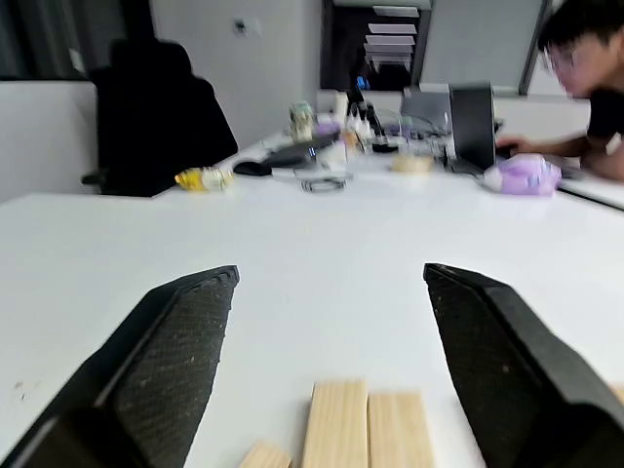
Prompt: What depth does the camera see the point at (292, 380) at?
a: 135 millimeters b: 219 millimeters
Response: b

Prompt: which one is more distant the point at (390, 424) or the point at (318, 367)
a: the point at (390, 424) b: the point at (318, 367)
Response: b

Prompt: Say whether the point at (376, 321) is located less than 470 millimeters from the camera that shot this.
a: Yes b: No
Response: a

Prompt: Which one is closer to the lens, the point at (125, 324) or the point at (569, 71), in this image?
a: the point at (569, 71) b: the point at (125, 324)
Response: b

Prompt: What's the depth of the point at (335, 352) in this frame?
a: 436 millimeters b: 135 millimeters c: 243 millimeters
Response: c

